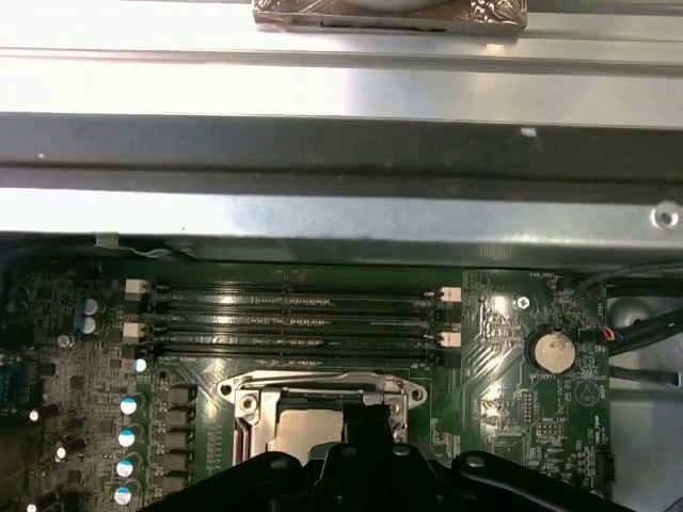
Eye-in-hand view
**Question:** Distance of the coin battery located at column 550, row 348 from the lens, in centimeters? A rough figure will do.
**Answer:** 20

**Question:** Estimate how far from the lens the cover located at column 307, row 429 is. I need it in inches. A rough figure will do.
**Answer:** 8

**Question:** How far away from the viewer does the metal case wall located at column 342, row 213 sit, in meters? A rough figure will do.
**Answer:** 0.07

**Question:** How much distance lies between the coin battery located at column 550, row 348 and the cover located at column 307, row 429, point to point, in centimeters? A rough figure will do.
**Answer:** 12

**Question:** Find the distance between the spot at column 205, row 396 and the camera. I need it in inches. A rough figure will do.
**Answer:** 8

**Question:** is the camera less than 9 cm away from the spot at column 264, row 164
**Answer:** Yep.

